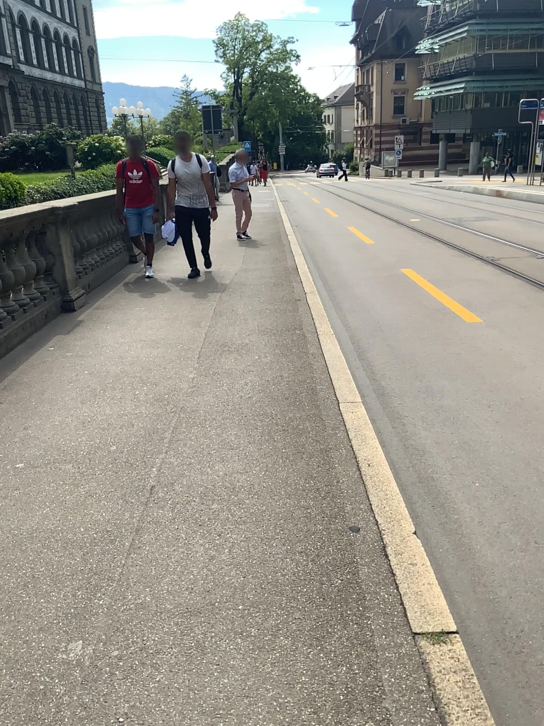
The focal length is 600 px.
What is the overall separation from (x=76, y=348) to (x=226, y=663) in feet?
11.3

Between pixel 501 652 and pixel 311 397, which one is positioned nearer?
pixel 501 652

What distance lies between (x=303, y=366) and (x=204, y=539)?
2220 millimetres

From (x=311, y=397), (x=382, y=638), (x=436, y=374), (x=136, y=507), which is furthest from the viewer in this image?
(x=436, y=374)

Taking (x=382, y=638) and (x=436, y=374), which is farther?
(x=436, y=374)

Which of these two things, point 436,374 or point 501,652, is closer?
point 501,652

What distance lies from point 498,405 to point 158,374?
7.49 ft

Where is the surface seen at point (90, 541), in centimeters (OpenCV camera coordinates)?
(-72, 74, 239)

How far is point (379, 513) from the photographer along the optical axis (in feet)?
8.43

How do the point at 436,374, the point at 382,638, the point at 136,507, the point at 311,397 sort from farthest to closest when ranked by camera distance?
the point at 436,374 > the point at 311,397 > the point at 136,507 > the point at 382,638

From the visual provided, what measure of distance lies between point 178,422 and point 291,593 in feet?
5.13

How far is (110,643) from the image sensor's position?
6.22 ft

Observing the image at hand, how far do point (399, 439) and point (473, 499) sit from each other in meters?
0.72

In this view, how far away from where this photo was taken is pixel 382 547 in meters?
2.35

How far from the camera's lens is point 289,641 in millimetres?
1893

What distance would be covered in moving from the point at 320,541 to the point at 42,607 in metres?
1.04

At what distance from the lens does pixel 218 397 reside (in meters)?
3.84

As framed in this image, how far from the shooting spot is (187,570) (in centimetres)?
223

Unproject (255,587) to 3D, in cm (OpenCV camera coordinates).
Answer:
(-6, 82, 214)

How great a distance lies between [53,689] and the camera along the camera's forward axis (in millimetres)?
1743

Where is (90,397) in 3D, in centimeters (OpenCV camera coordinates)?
(-115, 27, 386)

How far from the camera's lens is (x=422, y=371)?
4.48 metres

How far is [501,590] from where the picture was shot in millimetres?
2232
